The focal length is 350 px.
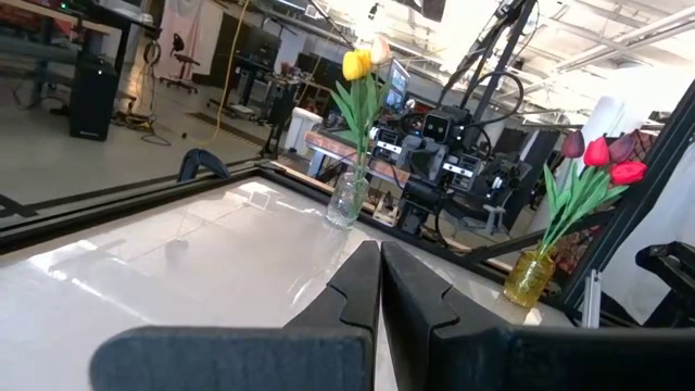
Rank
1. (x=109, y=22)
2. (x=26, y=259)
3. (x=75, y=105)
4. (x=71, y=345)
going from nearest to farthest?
(x=71, y=345)
(x=26, y=259)
(x=75, y=105)
(x=109, y=22)

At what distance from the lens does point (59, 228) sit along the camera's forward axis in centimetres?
36.7

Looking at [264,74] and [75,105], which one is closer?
[75,105]

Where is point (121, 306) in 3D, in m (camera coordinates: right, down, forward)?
(-0.205, 0.097, 0.312)

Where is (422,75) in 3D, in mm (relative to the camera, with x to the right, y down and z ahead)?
(980, -1648, 4702)

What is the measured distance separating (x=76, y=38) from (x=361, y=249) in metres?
4.33

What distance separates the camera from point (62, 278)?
0.32 meters

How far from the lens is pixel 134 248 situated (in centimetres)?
39.7

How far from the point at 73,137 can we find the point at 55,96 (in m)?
0.85

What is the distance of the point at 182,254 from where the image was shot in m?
0.42

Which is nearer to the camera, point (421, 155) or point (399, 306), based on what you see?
point (399, 306)

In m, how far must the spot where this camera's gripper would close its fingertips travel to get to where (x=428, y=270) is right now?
0.03

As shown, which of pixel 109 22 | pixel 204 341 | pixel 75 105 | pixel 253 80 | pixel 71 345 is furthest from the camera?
pixel 253 80

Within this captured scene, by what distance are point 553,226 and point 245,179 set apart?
0.61 meters

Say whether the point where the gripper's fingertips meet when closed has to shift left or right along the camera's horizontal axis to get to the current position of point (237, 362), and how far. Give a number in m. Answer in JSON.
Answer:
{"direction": "left", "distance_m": 0.022}

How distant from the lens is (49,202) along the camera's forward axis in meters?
1.93

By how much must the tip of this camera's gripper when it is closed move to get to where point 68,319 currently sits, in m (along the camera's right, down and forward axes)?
(-0.236, 0.079, 0.170)

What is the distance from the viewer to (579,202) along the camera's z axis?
608 millimetres

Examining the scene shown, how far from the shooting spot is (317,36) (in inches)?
201.16

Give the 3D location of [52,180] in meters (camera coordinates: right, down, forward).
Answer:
(-1.844, -0.110, 2.159)

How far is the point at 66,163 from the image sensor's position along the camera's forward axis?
243.4 cm

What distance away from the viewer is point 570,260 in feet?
2.45

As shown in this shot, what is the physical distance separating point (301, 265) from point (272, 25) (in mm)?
5414

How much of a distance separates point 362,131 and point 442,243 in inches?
12.97

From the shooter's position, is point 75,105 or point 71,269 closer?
point 71,269

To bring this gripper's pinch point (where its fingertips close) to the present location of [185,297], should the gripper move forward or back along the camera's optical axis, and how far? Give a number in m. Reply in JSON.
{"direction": "forward", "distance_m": 0.245}

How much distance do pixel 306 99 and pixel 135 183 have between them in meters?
3.29
